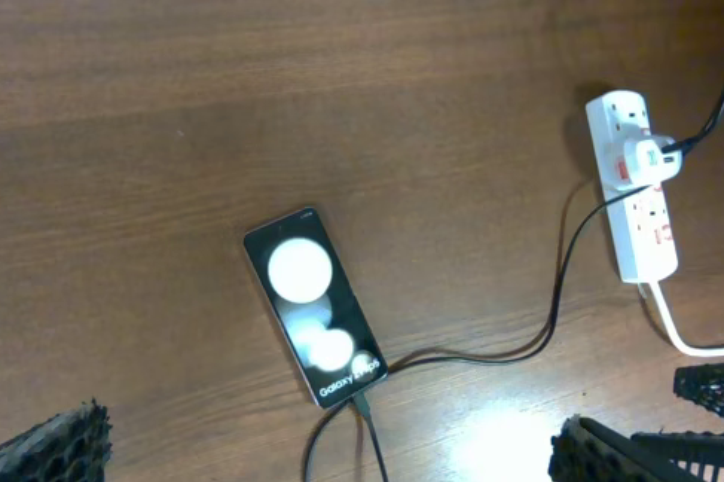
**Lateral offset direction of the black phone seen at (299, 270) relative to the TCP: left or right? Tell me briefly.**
The answer is left.

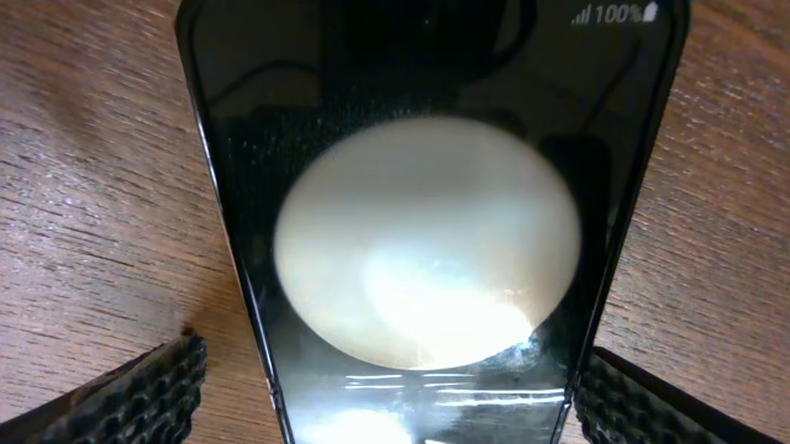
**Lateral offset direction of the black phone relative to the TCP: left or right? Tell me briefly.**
The answer is left.

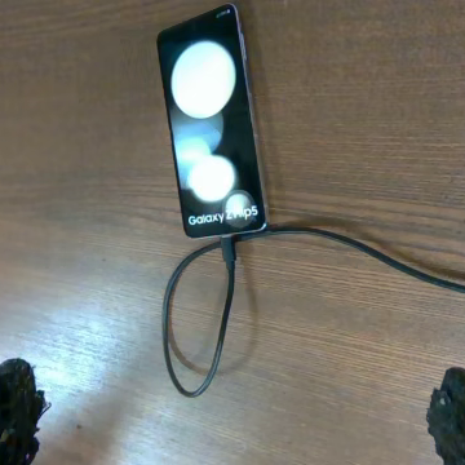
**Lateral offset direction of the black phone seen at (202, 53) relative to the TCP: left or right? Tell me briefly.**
The answer is left.

